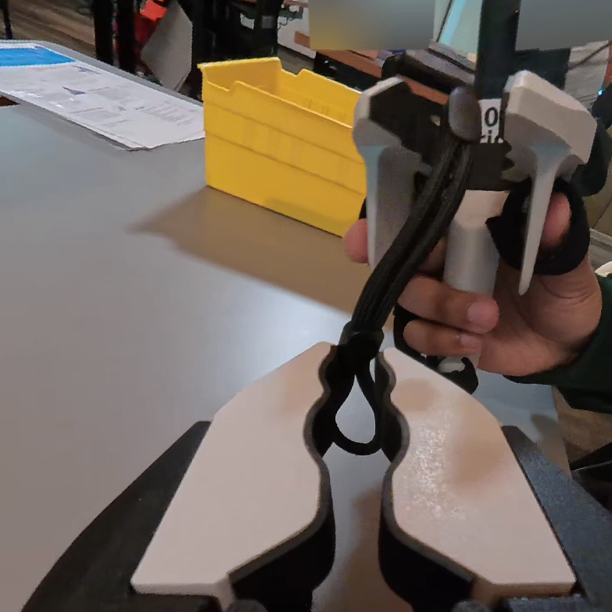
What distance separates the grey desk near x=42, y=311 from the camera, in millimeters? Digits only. 278
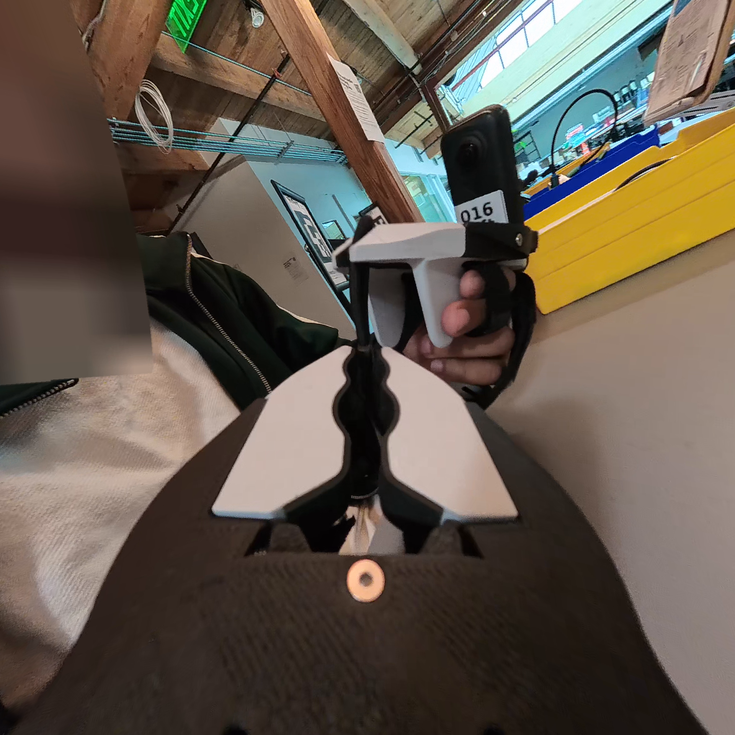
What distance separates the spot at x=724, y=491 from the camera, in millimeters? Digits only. 145
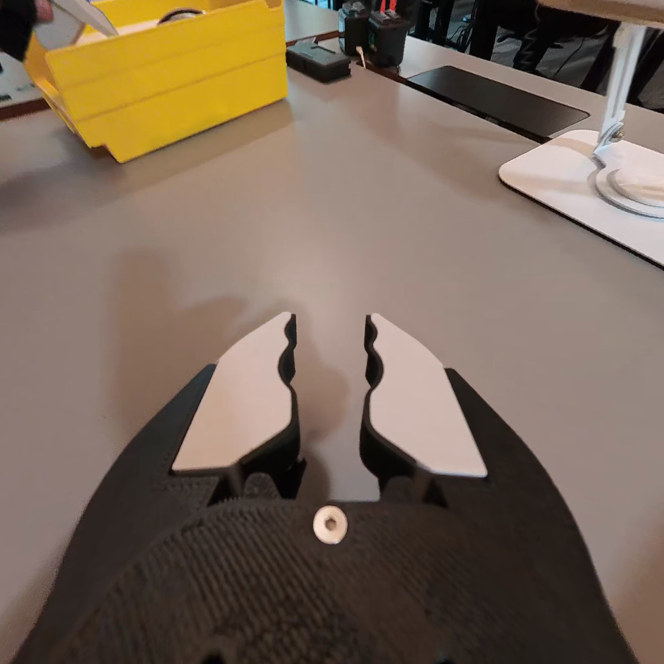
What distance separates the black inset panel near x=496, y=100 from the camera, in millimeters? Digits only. 397
